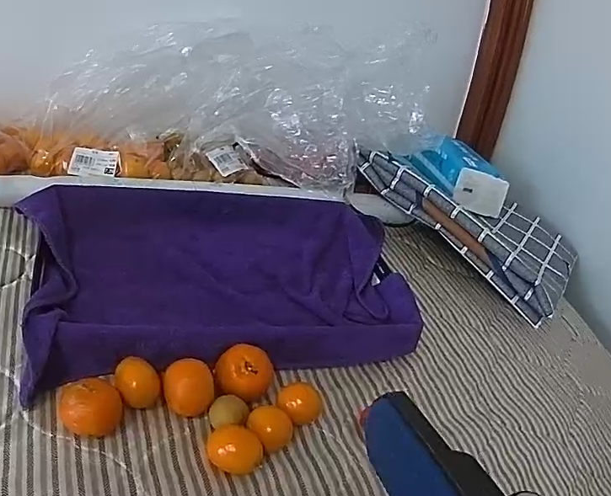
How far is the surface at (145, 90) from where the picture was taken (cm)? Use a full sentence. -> Relative to the camera, the surface at (145, 90) sits at a depth of 59.8 centimeters.
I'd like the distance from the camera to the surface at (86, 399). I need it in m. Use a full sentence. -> The camera sees the surface at (86, 399) at a depth of 0.297 meters.
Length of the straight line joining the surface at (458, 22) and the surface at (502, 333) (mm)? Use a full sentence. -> A straight line from the surface at (458, 22) to the surface at (502, 333) would be 515 millimeters long.
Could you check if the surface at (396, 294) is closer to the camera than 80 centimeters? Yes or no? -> yes
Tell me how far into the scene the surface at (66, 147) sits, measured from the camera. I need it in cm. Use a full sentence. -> The distance between the lens and the surface at (66, 147) is 55.3 centimeters.
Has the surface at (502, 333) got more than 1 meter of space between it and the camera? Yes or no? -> no
